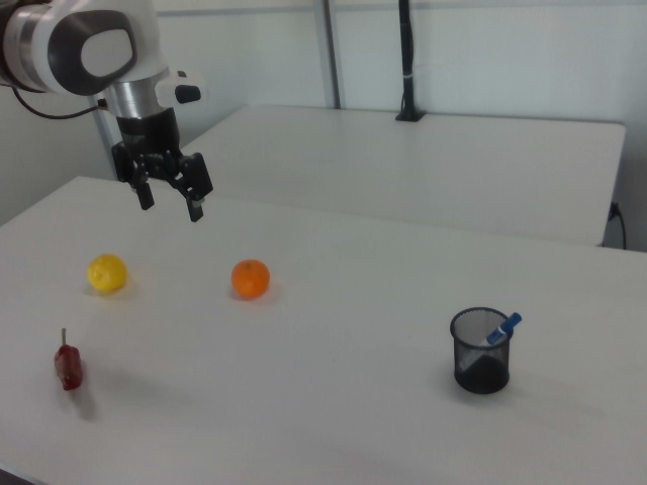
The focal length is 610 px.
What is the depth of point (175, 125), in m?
0.831
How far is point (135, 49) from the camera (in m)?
0.733
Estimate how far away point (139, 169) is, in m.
0.867
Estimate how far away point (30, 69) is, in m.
0.668
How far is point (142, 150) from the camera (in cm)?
81.3
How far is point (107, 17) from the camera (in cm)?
68.3
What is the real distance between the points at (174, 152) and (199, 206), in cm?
8.7
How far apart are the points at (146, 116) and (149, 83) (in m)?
0.050
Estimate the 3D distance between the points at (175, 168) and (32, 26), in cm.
25.0
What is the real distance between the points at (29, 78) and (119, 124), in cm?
14.0
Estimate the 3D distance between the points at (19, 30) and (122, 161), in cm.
24.9
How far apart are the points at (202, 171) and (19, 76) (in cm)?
25.0
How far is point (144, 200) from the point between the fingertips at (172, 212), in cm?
4.7
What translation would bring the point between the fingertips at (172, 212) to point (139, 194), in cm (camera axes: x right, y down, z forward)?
-4.8, -2.7, -0.4
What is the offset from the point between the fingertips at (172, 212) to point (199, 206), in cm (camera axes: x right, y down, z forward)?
4.8, -0.7, -3.7
